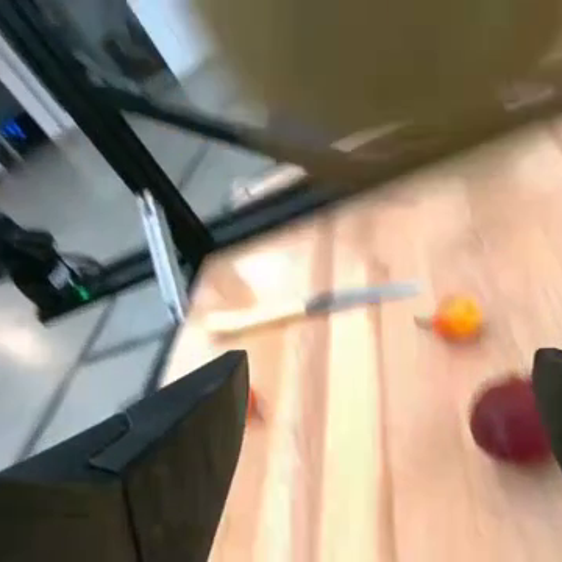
What's the distance between the gripper's fingertips and the dark red fruit?
[A] 314 mm
[B] 170 mm
[C] 582 mm
[B] 170 mm
